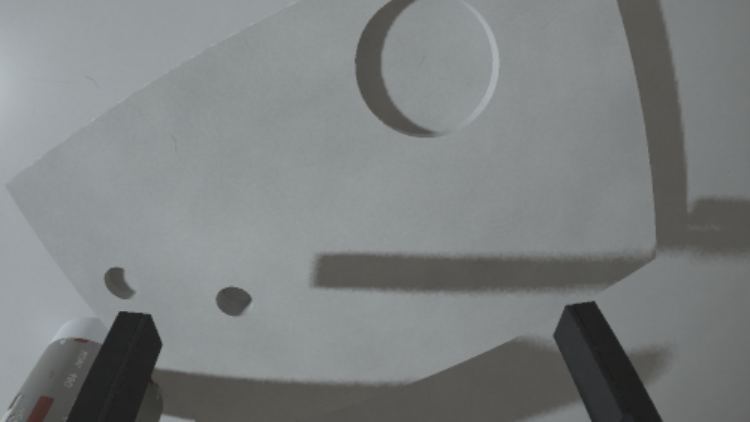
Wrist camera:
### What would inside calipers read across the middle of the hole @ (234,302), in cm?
1.3 centimeters.

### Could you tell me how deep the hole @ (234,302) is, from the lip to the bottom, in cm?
0.9 centimeters.

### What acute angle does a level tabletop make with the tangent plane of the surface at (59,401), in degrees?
90 deg.

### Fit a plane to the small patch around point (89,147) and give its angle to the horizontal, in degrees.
0 deg.

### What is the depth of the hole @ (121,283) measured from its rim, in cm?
0.4 centimeters.

